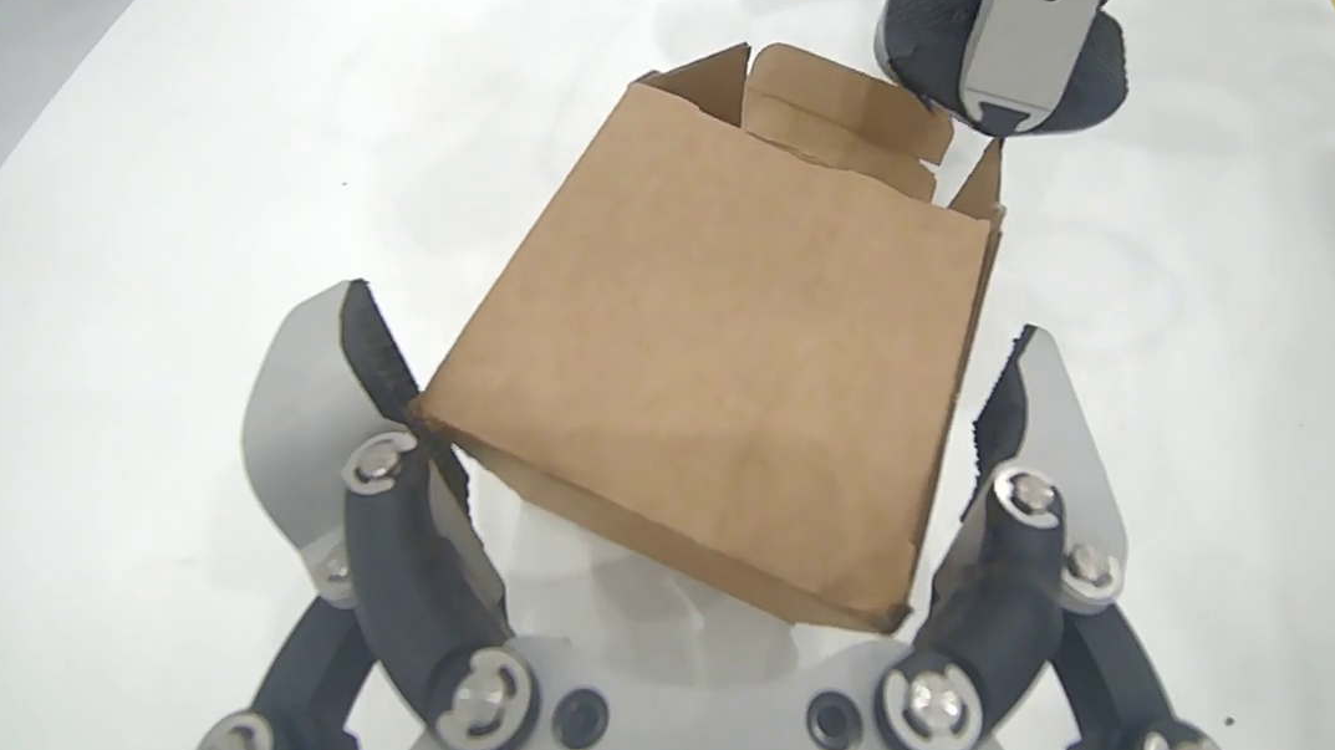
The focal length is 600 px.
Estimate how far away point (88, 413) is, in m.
0.160
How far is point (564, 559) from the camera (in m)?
0.156
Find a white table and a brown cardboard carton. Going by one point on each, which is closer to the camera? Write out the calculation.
White table: at (326, 46), depth ≈ 23.2 cm
Brown cardboard carton: at (723, 282), depth ≈ 10.3 cm
Comparison: 10.3 < 23.2
Answer: brown cardboard carton
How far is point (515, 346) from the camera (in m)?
0.096
